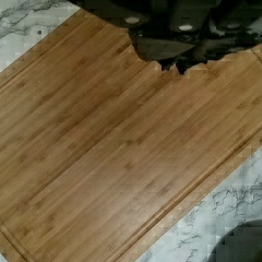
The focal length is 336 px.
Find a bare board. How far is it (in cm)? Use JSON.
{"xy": [94, 164], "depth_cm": 42.3}
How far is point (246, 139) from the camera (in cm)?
42.3
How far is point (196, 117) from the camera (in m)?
0.43
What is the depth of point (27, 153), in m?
0.43
